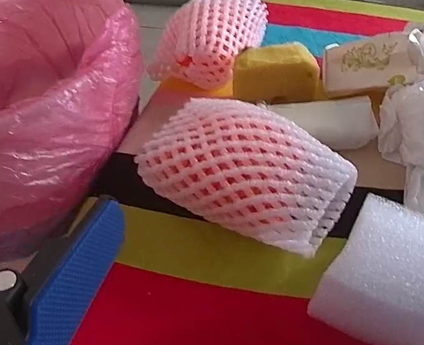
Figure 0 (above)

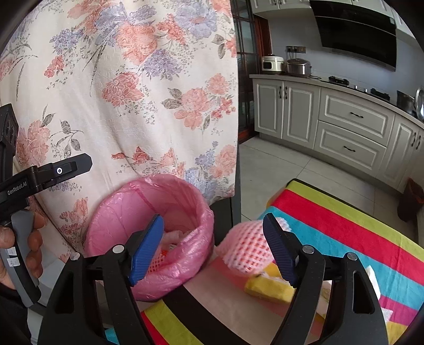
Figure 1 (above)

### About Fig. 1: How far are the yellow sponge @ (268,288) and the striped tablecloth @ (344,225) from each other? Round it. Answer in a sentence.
It's about 9 inches.

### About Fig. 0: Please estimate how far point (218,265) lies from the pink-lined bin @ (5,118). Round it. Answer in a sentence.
It comes to 6 inches.

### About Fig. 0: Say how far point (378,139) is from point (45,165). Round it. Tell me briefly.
Just about 9 inches.

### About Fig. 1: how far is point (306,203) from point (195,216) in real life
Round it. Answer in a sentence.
I get 10 inches.

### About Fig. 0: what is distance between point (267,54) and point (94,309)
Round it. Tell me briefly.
Just about 8 inches.

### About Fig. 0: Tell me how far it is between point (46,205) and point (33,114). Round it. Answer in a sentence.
I get 3 inches.

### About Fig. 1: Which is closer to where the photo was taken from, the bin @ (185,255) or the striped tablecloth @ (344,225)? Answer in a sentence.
The bin is nearer.

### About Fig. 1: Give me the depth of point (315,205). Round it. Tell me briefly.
Maybe 12 inches.

